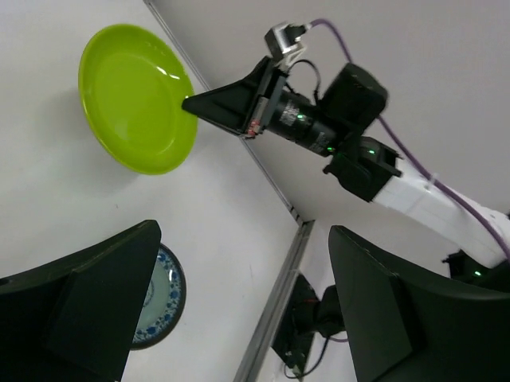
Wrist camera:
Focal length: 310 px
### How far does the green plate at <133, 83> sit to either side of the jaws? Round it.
Left: 13 centimetres

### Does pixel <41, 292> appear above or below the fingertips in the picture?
Below

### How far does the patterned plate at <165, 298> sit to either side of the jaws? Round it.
Left: 13 centimetres

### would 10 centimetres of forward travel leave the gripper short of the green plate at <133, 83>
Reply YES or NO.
YES

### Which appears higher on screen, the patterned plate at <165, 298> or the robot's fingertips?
The robot's fingertips

